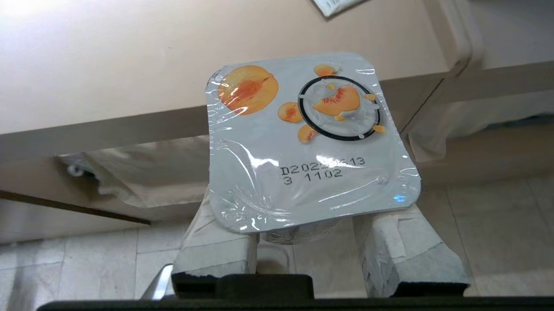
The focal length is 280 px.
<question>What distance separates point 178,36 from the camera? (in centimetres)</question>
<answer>Point 178,36 sits about 37.0 cm away.</answer>
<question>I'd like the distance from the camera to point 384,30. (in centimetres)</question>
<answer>That's 34.1 cm.</answer>
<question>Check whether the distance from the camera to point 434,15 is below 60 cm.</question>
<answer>Yes</answer>
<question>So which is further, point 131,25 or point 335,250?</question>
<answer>Farther: point 335,250</answer>
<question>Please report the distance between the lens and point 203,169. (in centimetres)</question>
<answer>Looks like 78.3 cm.</answer>
